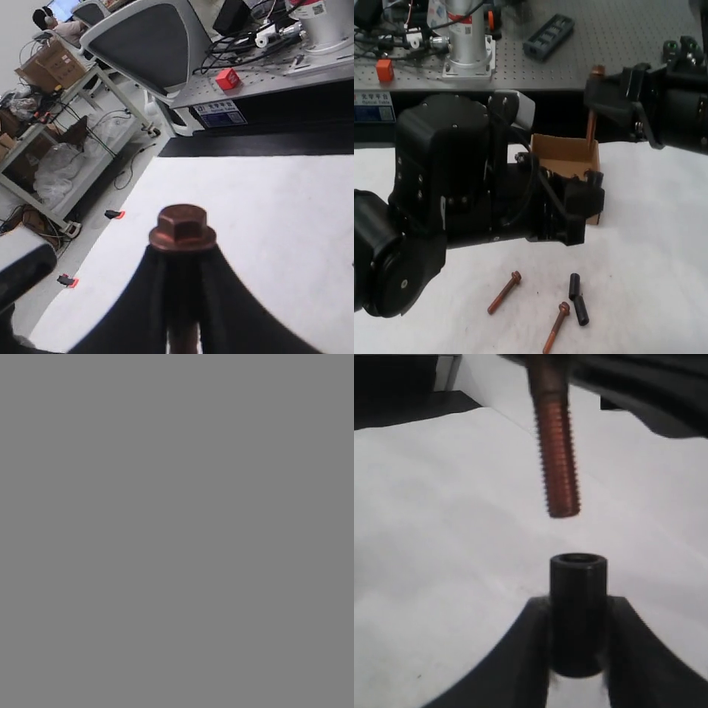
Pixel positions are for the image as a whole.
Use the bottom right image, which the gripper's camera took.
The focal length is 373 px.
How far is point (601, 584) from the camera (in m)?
0.108
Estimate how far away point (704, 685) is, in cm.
7.1
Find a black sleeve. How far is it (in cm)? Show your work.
Location: (578, 608)
Edge pixels: (578, 553), (579, 678)
Size in pixels = √((579 − 578)² + (678 − 553)²) = 125 px
Physical size ≈ 3.7 cm
Depth = focal length × physical size / size in pixels = 373 × 3.7 / 125 = 11.0 cm
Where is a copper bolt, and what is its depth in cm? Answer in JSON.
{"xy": [556, 452], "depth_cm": 10.0}
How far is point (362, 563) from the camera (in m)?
0.366
